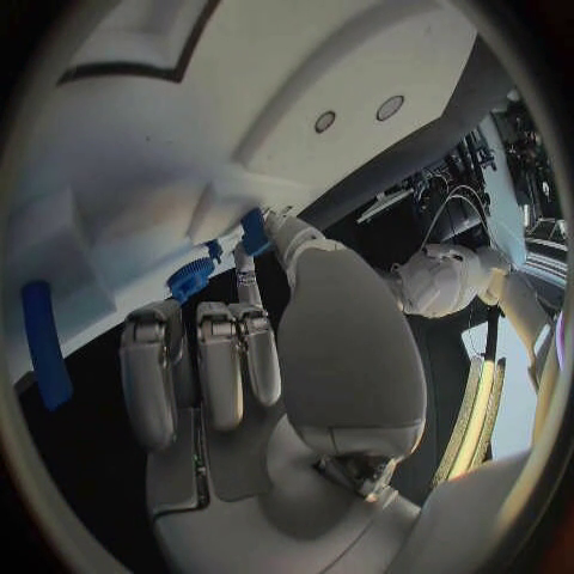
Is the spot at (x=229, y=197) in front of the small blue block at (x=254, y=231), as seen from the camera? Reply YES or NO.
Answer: YES
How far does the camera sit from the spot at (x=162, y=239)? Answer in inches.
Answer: 4
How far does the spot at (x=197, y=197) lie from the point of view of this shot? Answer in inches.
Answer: 3
